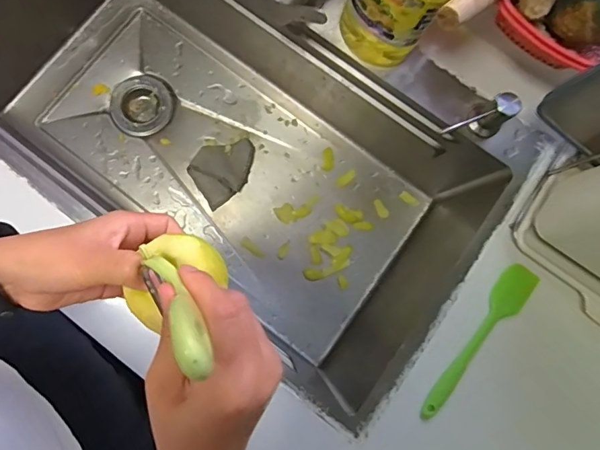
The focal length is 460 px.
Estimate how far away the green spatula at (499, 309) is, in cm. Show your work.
Edges: (527, 268), (425, 420)
Actual size ≈ 21.3 cm
Apparent size = √((527 - 425)² + (420 - 268)²) = 183 px
Depth = focal length · actual size / apparent size = 460 · 21.3 / 183 = 53.5 cm
